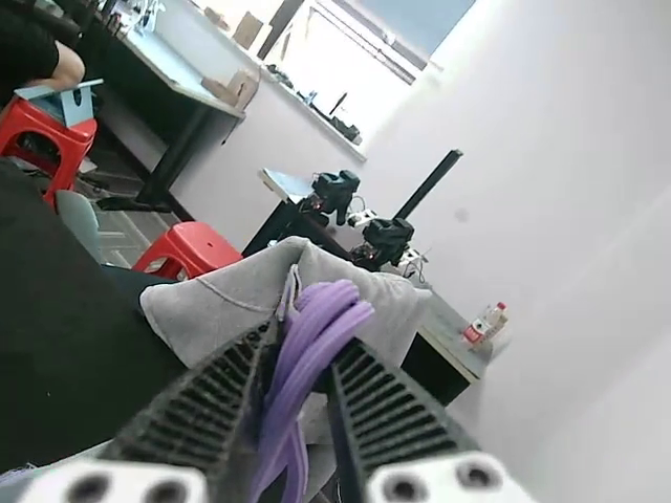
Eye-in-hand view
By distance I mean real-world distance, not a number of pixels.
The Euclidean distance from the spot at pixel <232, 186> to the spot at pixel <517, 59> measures 1.530 meters.
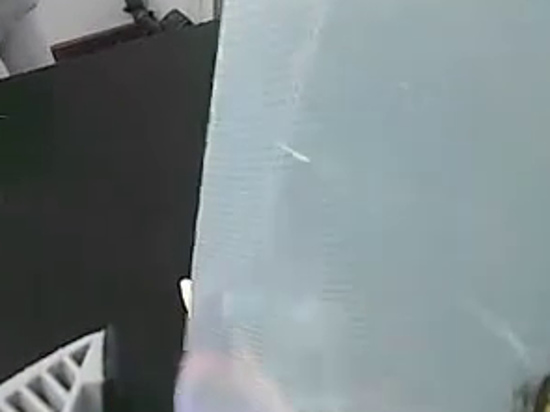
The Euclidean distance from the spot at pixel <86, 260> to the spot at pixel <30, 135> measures 0.102 meters.
